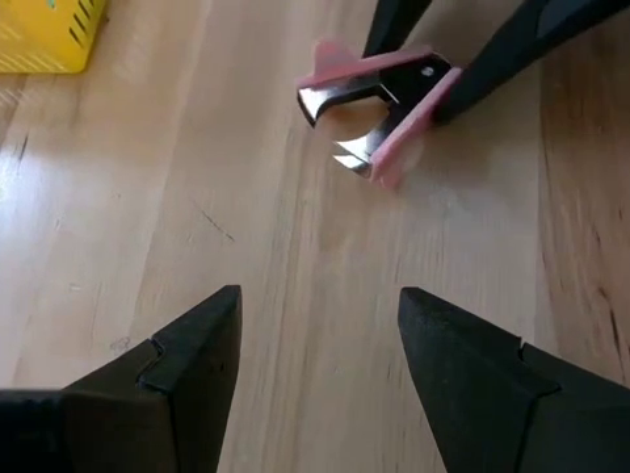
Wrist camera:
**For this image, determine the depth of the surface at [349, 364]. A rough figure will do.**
14 cm.

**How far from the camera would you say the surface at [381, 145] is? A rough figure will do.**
15 cm.

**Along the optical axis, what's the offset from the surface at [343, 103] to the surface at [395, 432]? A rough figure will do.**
-3 cm.

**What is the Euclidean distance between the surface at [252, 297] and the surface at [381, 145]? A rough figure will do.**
7 cm.

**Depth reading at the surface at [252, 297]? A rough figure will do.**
15 cm.

